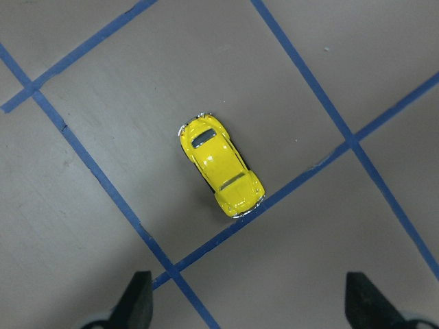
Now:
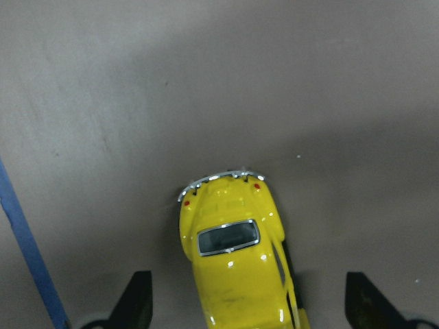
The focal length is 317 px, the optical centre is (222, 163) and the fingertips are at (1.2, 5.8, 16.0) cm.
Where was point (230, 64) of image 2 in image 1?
[180, 70]
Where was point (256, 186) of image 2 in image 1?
[209, 117]
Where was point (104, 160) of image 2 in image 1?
[136, 132]
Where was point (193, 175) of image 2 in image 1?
[180, 123]
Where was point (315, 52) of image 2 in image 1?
[215, 54]
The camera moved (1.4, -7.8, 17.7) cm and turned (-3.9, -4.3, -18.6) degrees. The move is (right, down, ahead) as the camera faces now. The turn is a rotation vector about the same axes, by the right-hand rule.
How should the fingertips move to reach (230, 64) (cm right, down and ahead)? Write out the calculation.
In image 1: (180, 70)
Lens distortion: small
With the camera's turn undone = (180, 70) rotated by (3.9, 4.3, 18.6) degrees = (239, 42)
Disparity in y = 42 − 64 = -22 px
Pixels from centre = 42 − 163 = -121 px
Depth = (focal length × move down − pixels from centre × move ahead) / disparity = (317 × (-7.8) − (-121) × 17.7) / (-22) = (-2472.6 − (-2141.7)) / (-22) = -330.9 / (-22) = 15.0 cm
Right of the camera = (x − centre x) × depth / focal length = (230 − 222) × 15.0 / 317 = 0.4 cm
Down from the camera = (y − centre y) × depth / focal length = (64 − 163) × 15.0 / 317 = -4.7 cm
Offset = (right, down, depth) − fingertips = (0.4, -4.7, 15.0) − (1.2, 5.8, 16.0) = (-0.8, -10.5, -1.0) cm
Is that point where the fingertips would close? no
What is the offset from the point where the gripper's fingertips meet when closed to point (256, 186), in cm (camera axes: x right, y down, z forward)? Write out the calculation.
In image 1: (209, 117)
Lens distortion: small
With the camera's turn undone = (209, 117) rotated by (3.9, 4.3, 18.6) degrees = (251, 97)
Disparity in y = 97 − 186 = -89 px
Pixels from centre = 97 − 163 = -66 px
Depth = (focal length × move down − pixels from centre × move ahead) / disparity = (317 × (-7.8) − (-66) × 17.7) / (-89) = (-2472.6 − (-1168.2)) / (-89) = -1304.4 / (-89) = 14.7 cm
Right of the camera = (x − centre x) × depth / focal length = (256 − 222) × 14.7 / 317 = 1.6 cm
Down from the camera = (y − centre y) × depth / focal length = (186 − 163) × 14.7 / 317 = 1.1 cm
Offset = (right, down, depth) − fingertips = (1.6, 1.1, 14.7) − (1.2, 5.8, 16.0) = (0.4, -4.7, -1.3) cm
Is that point where the fingertips would close? no
